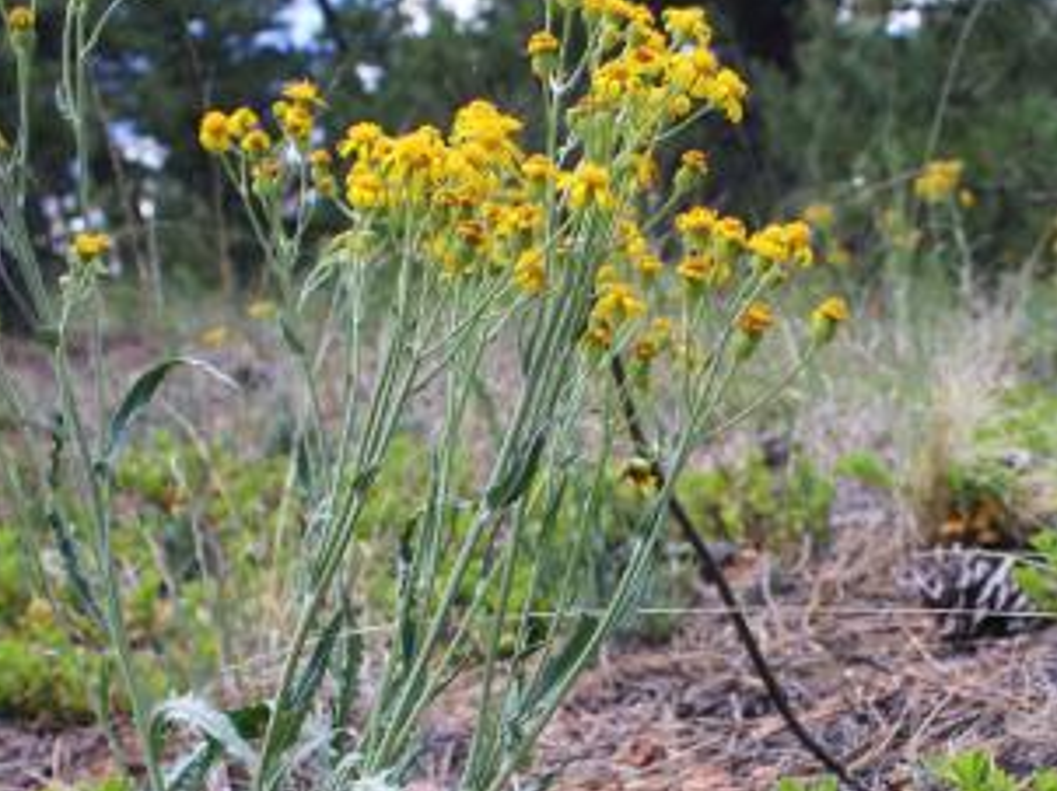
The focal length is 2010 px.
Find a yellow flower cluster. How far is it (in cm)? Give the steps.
Pixel: (551, 187)
Opposite edges: (201, 124), (810, 229)
Apparent span = √((810 - 201)² + (229 - 124)²) = 618 px
True span ≈ 22.0 cm
Distance from the camera = focal length · true span / apparent span = 2010 · 22.0 / 618 = 71.6 cm
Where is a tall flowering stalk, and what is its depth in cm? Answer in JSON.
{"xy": [383, 351], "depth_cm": 74.3}
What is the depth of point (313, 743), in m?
0.723
